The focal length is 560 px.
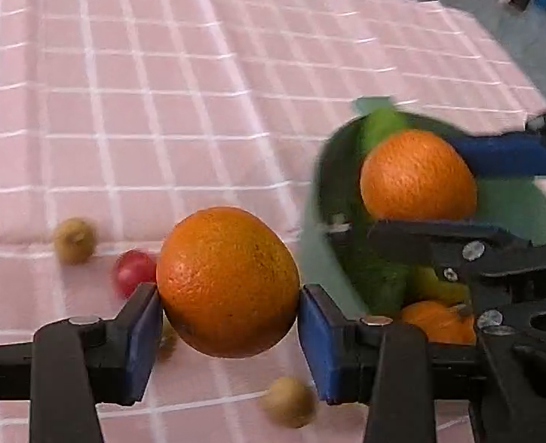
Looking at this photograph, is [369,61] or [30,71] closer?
[30,71]

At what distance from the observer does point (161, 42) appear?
1.438 ft

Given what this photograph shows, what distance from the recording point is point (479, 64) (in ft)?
2.037

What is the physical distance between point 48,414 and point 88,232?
225 mm

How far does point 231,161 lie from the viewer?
38.2 centimetres

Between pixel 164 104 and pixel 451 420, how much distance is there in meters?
0.289

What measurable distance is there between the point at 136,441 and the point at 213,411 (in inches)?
1.69

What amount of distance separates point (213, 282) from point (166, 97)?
28.6 centimetres

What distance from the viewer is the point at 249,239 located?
147 millimetres

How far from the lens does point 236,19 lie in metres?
0.496

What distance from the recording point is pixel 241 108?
16.51 inches

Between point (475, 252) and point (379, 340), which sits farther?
point (475, 252)

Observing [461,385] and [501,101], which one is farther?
[501,101]

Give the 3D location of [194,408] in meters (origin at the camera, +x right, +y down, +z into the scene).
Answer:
(-0.038, 0.095, 0.270)

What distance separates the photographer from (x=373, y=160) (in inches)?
7.68

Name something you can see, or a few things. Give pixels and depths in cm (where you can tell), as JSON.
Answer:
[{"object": "small brown fruit", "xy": [73, 239], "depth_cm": 28.1}, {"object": "orange", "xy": [228, 281], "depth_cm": 14.1}, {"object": "red cherry tomato", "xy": [133, 272]}, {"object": "green bowl", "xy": [328, 181]}]

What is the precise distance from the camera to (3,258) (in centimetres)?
27.8

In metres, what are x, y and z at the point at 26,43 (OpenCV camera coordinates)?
(-0.185, -0.132, 0.379)
